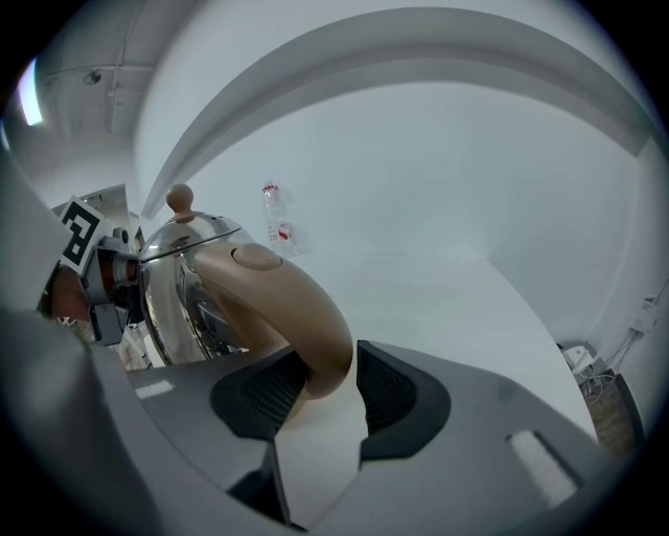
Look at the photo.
Query: What distance is point (224, 185) from the camera at?
1: 1.837 metres
2: 0.605 metres
3: 1.054 metres
4: 3.200 metres
Result: 2
Query: What distance is the beige handle seen at (304, 314) from the camera at?
1: 0.161 metres
2: 0.743 metres
3: 0.075 metres
4: 0.346 metres
Result: 3
Query: What distance is point (255, 184) from the camera at?
1: 0.542 metres
2: 1.132 metres
3: 2.361 metres
Result: 1
Query: What distance is point (268, 186) from the camera at?
1: 1.398 metres
2: 0.526 metres
3: 0.858 metres
4: 0.323 metres
Result: 2
